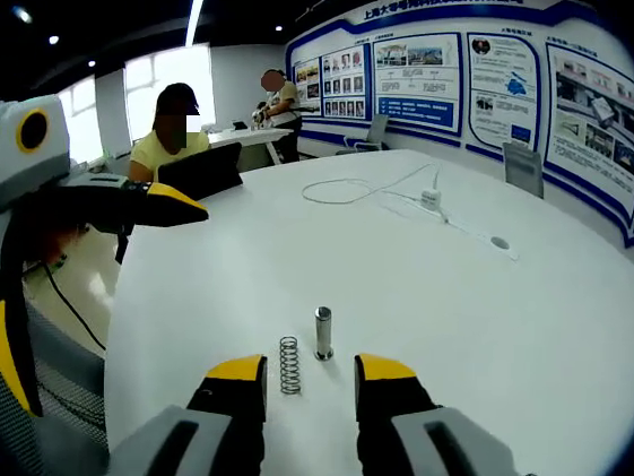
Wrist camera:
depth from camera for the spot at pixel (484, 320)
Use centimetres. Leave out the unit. 20.6
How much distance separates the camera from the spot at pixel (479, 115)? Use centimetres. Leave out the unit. 151.1
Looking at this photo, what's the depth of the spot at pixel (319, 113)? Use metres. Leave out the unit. 3.585
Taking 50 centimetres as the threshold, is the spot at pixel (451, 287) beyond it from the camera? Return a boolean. false
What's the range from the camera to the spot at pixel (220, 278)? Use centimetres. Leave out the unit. 28.5
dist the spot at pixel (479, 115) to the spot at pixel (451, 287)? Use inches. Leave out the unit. 82.9
